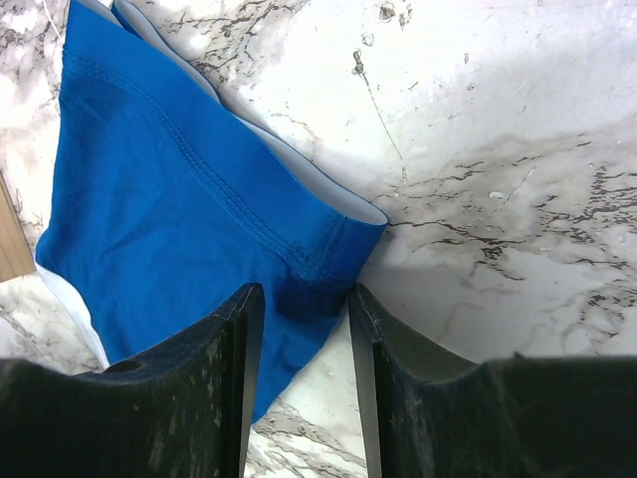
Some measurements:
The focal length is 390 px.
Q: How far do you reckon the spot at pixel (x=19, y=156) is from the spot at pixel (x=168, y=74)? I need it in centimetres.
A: 18.6 centimetres
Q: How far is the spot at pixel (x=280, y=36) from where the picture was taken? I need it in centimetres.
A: 13.5 centimetres
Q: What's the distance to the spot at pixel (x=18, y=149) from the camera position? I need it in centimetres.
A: 26.5 centimetres
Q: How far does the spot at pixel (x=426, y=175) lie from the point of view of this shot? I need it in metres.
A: 0.123 metres
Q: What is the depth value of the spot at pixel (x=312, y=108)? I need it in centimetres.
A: 13.7 centimetres
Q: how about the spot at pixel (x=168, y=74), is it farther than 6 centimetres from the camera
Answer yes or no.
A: yes
